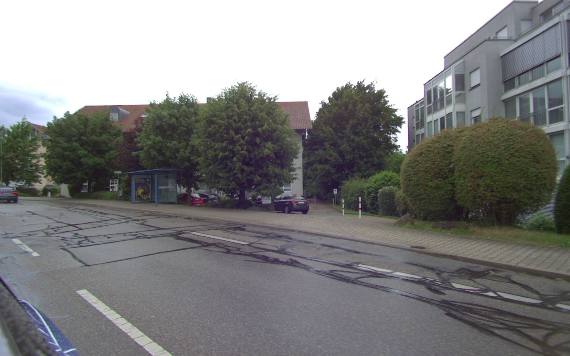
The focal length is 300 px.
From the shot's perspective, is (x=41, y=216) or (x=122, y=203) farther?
(x=122, y=203)

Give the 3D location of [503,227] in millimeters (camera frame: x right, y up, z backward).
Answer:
(6443, -1418, -8556)

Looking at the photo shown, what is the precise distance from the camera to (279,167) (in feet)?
57.2

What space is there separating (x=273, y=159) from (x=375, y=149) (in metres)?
17.9

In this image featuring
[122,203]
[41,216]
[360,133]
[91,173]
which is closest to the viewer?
[41,216]

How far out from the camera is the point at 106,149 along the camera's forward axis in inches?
1219

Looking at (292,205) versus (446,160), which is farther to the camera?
(292,205)

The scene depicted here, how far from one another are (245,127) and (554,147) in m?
12.4

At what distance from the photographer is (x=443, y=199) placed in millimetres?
9342

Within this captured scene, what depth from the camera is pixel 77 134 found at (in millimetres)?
29131

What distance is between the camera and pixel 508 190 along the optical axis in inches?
306

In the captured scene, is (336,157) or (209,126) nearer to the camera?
(209,126)

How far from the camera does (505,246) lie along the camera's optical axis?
23.4 ft

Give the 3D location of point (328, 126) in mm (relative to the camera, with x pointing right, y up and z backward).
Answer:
(5706, 5809, -35189)

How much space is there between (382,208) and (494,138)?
10678mm

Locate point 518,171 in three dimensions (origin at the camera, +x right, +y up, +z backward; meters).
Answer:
(6.16, 0.15, -7.67)

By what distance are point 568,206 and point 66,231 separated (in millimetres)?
16683

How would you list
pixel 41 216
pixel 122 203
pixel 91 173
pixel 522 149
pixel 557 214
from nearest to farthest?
1. pixel 522 149
2. pixel 557 214
3. pixel 41 216
4. pixel 122 203
5. pixel 91 173

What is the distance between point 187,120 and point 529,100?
70.5ft

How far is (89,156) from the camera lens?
29523 mm

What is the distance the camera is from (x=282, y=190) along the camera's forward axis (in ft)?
63.8

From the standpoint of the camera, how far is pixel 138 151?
23.7m

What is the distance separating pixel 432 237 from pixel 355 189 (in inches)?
640
